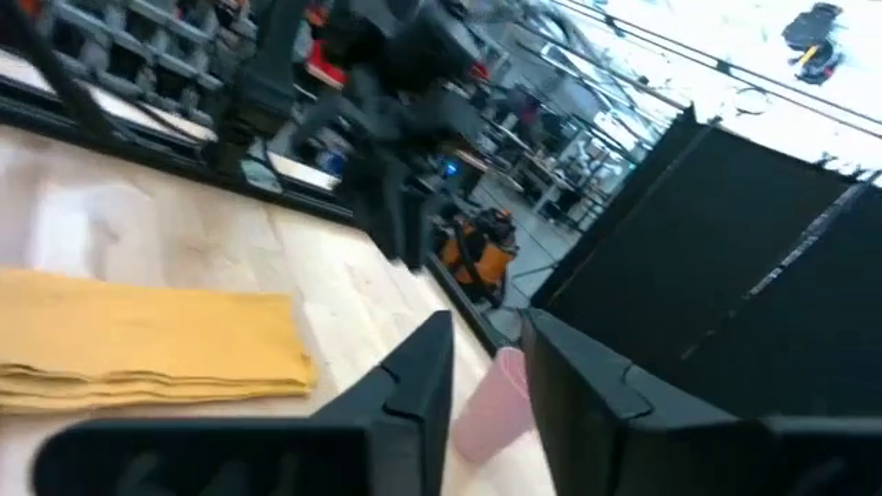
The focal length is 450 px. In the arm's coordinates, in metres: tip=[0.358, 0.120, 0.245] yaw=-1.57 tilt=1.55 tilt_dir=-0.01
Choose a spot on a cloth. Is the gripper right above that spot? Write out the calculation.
Cloth: pixel (108, 345)
Going straight down, the gripper lands: below the image
Error right in the image ≈ -0.144 m
Error up in the image ≈ 0.172 m
Image right, in the arm's axes = (cos(yaw), sin(yaw)) = (cos(-1.57), sin(-1.57)) = (0.001, -1.000)
Image up, in the arm's axes = (-sin(yaw), cos(yaw)) = (1.000, 0.001)
Move = error right × image right + error up × image up = -0.144 × (0.001, -1.000) + 0.172 × (1.000, 0.001) = (0.172, 0.144) m
New position = tip + move = (0.358, 0.120) + (0.172, 0.144) = (0.530, 0.264) m
Distance to move = √(0.172² + 0.144²) = 0.224 m
Lined up (within 0.02 m)? 0.224 ≥ 0.02, so no
